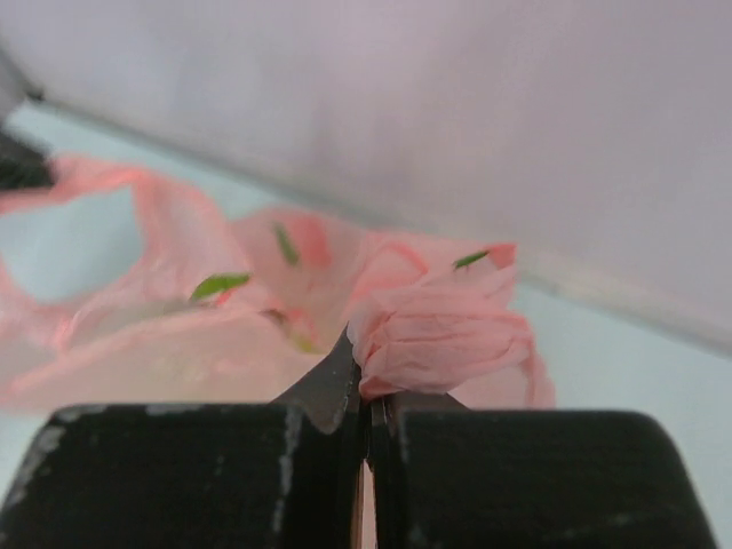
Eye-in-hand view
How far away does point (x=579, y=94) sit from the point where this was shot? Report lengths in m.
0.313 metres
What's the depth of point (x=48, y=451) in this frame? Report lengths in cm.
3.6 centimetres
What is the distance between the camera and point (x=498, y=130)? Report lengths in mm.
369 millimetres
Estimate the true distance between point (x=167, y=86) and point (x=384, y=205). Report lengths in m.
0.278 metres
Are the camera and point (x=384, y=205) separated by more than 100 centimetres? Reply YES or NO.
NO
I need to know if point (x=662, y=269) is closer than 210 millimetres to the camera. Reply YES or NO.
NO
